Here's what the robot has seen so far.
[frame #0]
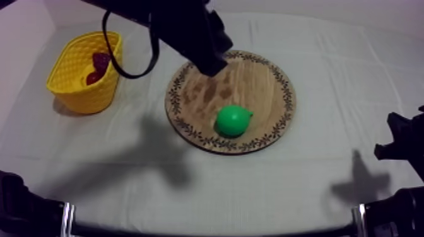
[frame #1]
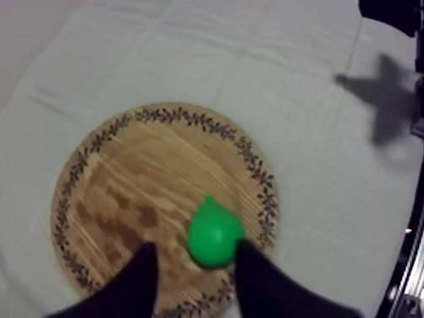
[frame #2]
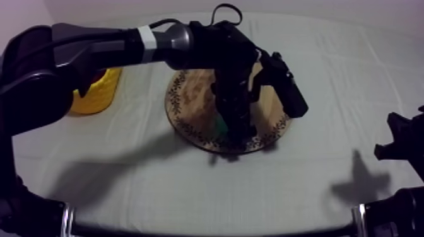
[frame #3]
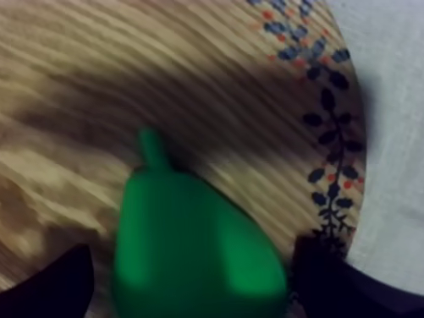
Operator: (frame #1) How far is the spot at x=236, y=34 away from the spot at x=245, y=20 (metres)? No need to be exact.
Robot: roughly 0.04 metres
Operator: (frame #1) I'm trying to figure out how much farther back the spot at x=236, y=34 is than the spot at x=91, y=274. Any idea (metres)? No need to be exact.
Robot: roughly 0.11 metres
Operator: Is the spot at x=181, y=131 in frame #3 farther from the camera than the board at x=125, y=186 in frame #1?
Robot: no
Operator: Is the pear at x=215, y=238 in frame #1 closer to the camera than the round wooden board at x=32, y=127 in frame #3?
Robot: no
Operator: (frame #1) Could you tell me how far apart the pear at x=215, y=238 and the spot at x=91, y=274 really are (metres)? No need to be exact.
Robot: roughly 0.19 metres
